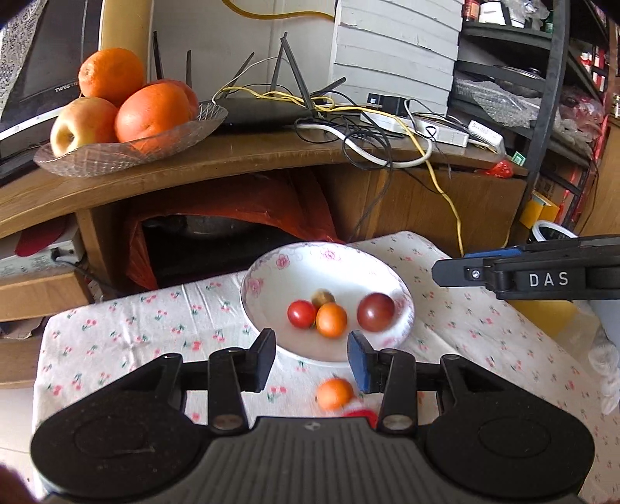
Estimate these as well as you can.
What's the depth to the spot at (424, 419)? 8.6 in
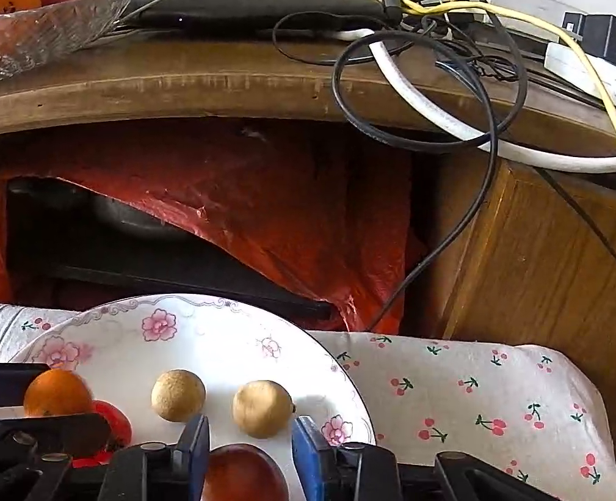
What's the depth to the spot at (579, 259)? 9.0 in
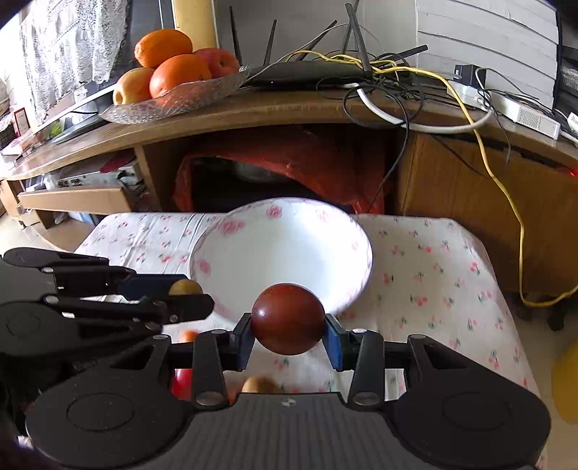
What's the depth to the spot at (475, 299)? 9.0 in
